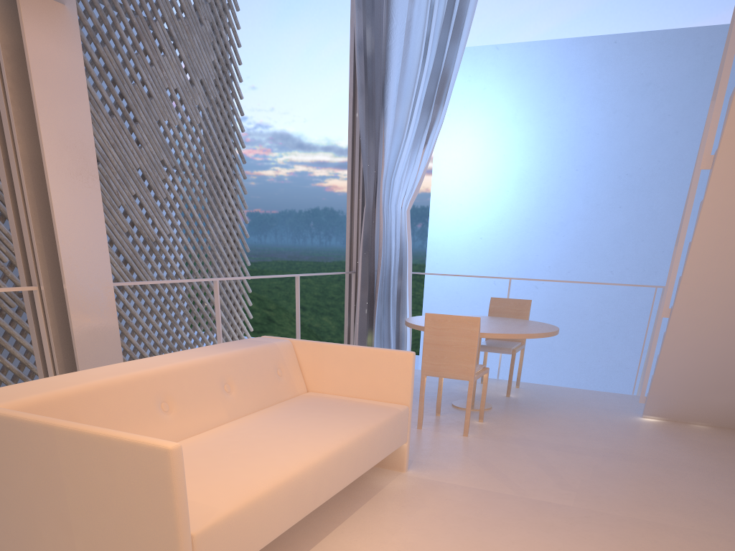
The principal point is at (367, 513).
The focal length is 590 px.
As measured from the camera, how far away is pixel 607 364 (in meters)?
8.40

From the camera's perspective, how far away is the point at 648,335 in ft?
26.4

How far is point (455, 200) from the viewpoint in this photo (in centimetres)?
844

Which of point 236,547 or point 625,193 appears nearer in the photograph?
point 236,547

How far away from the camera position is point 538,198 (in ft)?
26.3

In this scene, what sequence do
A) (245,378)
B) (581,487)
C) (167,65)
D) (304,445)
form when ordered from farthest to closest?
(167,65)
(581,487)
(245,378)
(304,445)

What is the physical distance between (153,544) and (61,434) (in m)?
0.21

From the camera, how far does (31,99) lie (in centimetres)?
135

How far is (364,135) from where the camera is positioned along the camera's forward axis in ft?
8.59

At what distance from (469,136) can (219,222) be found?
5087 mm

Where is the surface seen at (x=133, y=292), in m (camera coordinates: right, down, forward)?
(-1.55, -1.46, 3.90)

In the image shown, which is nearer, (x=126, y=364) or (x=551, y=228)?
(x=126, y=364)

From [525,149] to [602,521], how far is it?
817 centimetres

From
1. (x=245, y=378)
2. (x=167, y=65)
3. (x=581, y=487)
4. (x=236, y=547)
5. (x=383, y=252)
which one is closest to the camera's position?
(x=236, y=547)

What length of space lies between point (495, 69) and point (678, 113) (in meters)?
2.36

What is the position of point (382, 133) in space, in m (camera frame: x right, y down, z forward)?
(0.07, -1.78, 2.76)

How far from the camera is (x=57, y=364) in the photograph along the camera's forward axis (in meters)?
1.55

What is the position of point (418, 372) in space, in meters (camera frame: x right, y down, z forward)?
(0.27, -0.75, 3.16)

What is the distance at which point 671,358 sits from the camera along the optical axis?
203cm

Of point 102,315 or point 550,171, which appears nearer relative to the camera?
point 102,315

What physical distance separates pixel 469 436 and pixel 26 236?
143 cm

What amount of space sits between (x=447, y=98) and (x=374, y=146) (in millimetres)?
372

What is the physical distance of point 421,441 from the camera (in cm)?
204
